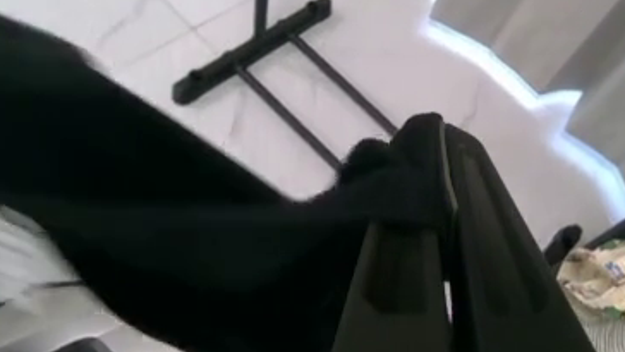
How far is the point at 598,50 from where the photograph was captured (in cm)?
104.5

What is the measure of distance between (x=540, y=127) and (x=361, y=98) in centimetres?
41.1

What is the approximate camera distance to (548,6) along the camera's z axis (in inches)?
41.69

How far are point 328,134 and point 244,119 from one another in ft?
0.55

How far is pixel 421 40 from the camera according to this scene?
124.9 centimetres

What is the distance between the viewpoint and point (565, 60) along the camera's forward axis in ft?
3.63

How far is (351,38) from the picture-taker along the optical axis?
123.1 centimetres

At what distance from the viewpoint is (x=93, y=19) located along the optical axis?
1164 mm

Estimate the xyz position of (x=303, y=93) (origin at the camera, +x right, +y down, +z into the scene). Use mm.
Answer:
(-17, -172, 1159)

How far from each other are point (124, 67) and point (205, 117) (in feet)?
0.62

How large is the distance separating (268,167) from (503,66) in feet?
1.96

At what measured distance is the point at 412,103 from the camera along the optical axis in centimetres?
118.1

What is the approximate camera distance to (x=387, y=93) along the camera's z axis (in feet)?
3.89

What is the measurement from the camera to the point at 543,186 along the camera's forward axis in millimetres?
1130

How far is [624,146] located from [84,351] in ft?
3.43

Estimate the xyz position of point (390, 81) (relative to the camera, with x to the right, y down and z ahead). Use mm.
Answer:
(172, -208, 1199)

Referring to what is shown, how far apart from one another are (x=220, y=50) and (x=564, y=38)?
2.332ft

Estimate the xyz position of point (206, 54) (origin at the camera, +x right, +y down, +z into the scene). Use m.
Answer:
(-0.213, -0.252, 1.168)
